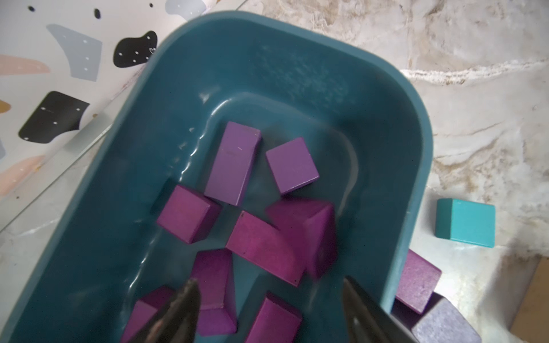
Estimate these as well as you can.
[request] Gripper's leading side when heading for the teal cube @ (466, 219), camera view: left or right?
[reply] right
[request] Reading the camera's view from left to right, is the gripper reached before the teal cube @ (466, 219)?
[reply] yes
